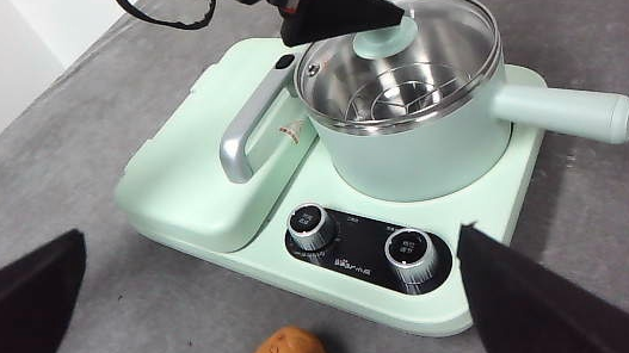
### Operator check: the lid @ (358, 81) left or right of TCP?
right

### With 400 millimetres more along my pointing direction, would I still be short of the knob @ (310, 224)? True or false?
false

### The knob @ (310, 224) sideways from the fingers: how far? No need to be exact. Say it as you would aloud.
right thirty-one millimetres

### Where along the depth axis is the lid @ (358, 81), counting from the camera? No need to be exact. Say it as you would aloud.
four hundred sixty-two millimetres

